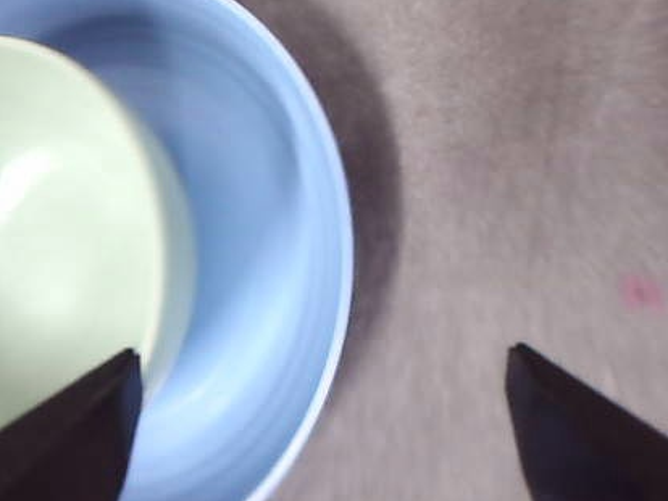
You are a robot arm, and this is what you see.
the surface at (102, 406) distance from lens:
105 mm
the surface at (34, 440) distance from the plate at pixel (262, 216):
152 mm
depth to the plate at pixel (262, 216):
239 mm
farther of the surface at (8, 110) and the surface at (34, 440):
The surface at (8, 110)
